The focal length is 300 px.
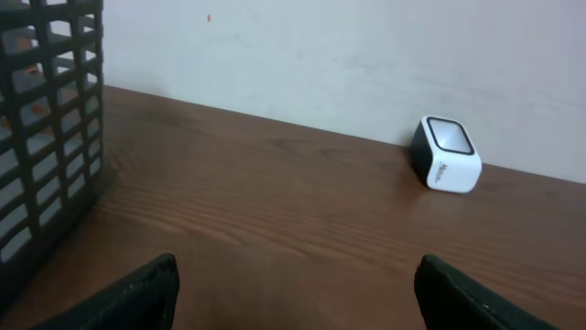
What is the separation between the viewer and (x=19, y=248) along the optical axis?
22.3cm

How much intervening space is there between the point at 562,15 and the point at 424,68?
0.23 m

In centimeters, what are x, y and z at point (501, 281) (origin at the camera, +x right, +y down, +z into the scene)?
(24.2, 13.7, 34.7)

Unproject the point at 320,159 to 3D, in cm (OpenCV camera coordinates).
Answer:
(4.3, -0.9, 51.2)

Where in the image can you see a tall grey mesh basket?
[46,137]

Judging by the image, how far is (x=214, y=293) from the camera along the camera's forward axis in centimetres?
26.8

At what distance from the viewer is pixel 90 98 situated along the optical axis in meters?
0.27

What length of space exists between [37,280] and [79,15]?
22.0 centimetres

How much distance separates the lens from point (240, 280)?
0.28 m

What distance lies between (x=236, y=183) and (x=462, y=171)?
14.16 inches

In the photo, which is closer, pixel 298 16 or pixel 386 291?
pixel 386 291

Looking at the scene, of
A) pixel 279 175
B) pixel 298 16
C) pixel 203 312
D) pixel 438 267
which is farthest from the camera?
pixel 298 16

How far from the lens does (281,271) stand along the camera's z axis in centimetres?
30.2

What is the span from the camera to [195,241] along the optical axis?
0.31 m

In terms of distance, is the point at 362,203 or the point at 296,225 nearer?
the point at 296,225

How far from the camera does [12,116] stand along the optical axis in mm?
182

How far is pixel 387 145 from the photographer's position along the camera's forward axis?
0.61 meters

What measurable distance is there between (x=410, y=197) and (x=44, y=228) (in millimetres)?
446
